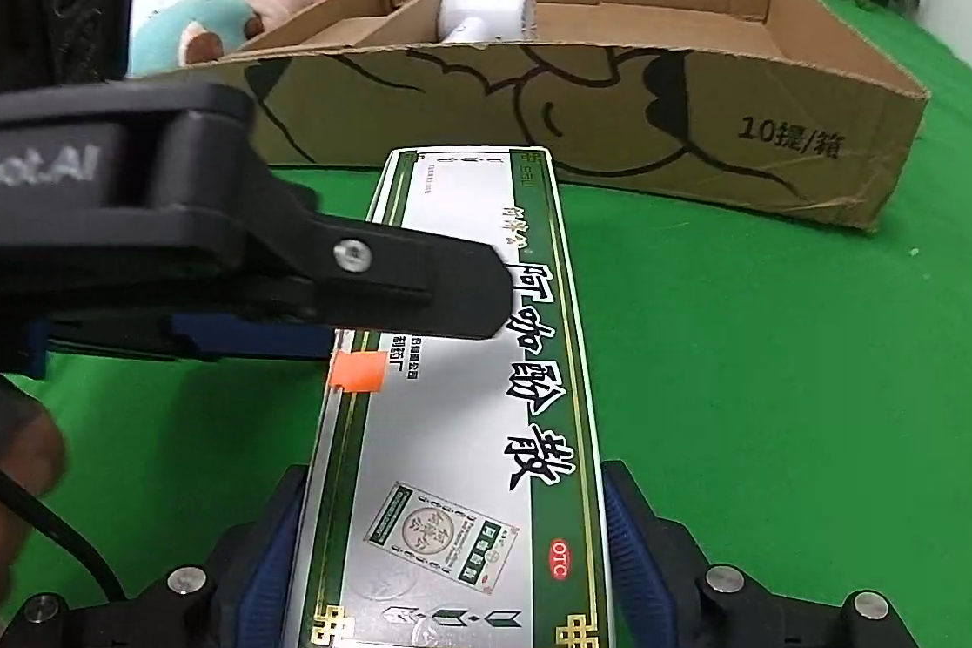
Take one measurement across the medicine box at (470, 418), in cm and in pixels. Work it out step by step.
True span ≈ 5.9 cm
Edge pixels: (321, 417), (594, 419)
Span in the image = √((594 - 321)² + (419 - 417)²) = 273 px
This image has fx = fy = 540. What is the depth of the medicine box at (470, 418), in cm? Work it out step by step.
Depth = focal length · true span / span in the image = 540 · 5.9 / 273 = 11.7 cm
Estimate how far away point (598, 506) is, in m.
0.100
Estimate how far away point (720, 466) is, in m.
0.135
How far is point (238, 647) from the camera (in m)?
0.066
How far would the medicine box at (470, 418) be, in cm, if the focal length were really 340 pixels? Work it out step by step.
Depth = focal length · true span / span in the image = 340 · 5.9 / 273 = 7.3 cm
